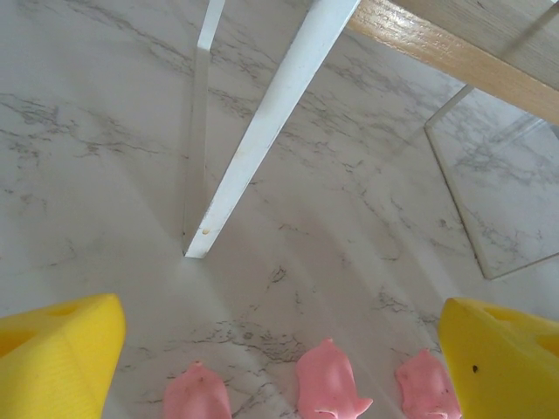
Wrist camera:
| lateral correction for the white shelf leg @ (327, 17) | right |
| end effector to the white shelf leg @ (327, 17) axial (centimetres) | 3.4 |
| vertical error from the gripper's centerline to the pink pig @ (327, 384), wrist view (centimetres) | down 9.2 |
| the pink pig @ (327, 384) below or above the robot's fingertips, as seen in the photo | below |
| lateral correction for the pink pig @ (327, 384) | right |
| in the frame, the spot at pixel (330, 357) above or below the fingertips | below |
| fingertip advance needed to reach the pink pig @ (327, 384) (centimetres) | 3.9 |
